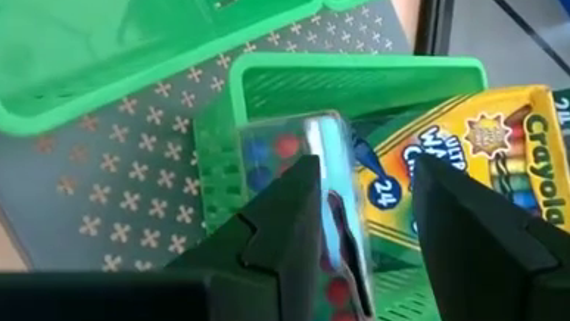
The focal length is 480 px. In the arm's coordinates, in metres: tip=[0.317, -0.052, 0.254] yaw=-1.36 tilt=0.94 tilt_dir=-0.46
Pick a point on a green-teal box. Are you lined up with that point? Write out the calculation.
Green-teal box: at (286, 145)
Going straight down, the gripper lands at: (167, 206)
Error right in the image ≈ 0.002 m
Error up in the image ≈ 0.013 m
Image right, in the arm's axes = (cos(yaw), sin(yaw)) = (cos(-1.36), sin(-1.36)) = (0.209, -0.978)
Image up, in the arm's axes = (-sin(yaw), cos(yaw)) = (0.978, 0.209)
Move = error right × image right + error up × image up = 0.002 × (0.209, -0.978) + 0.013 × (0.978, 0.209) = (0.013, 0.001) m
New position = tip + move = (0.317, -0.052) + (0.013, 0.001) = (0.330, -0.051) m
Length of the move = √(0.013² + 0.001²) = 0.013 m
Lined up (within 0.02 m)? 0.013 < 0.02, so yes
